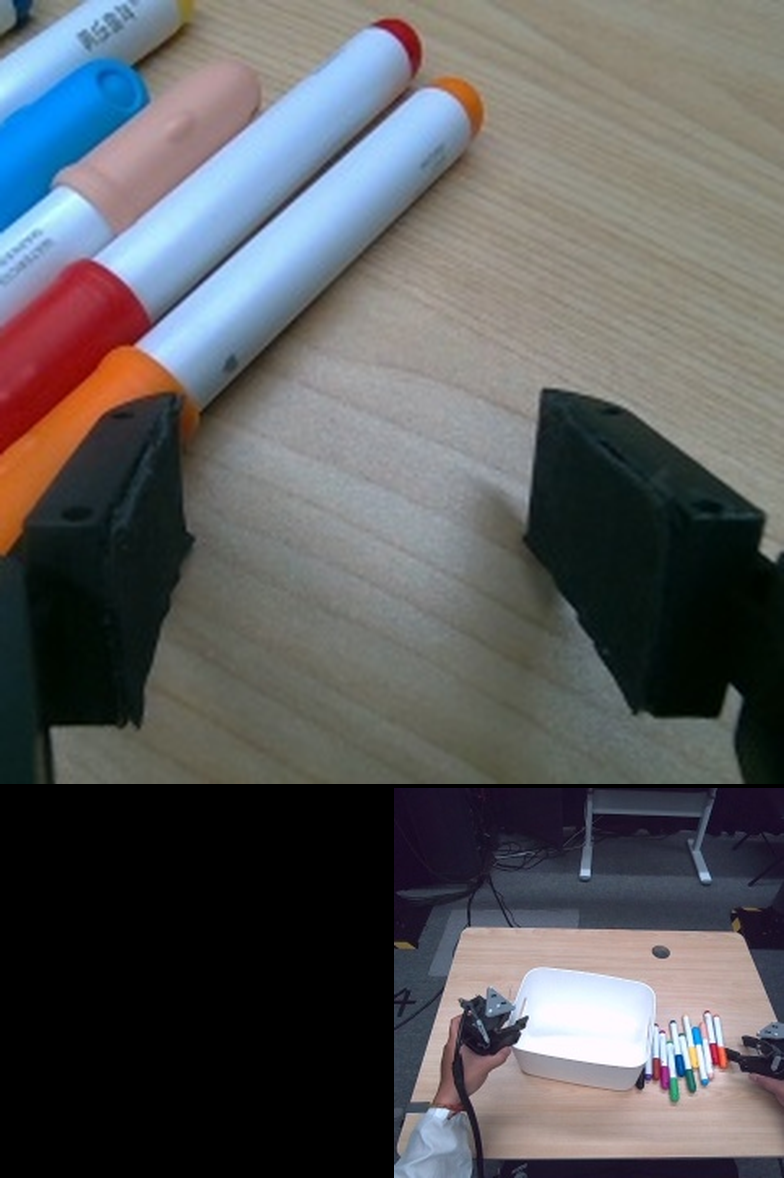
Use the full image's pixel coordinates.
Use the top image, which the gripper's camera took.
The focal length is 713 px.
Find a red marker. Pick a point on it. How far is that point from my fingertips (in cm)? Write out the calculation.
Where the fingertips would meet: at (355, 433), depth ≈ 11.2 cm
Red marker: at (102, 328), depth ≈ 11.1 cm
Ahead = object depth - fingertip depth = 11.1 - 11.2 = -0.1 cm
Right of the fingertips ≈ -3.9 cm
Down from the fingertips ≈ -1.6 cm
Distance = √(ahead² + right² + down²) = √((-0.1)² + (-3.9)² + (-1.6)²) = 4.2 cm
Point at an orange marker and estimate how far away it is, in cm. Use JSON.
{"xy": [262, 328], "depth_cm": 11.7}
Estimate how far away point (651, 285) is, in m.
0.134
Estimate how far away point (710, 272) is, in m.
0.136
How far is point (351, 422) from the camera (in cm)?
11.8
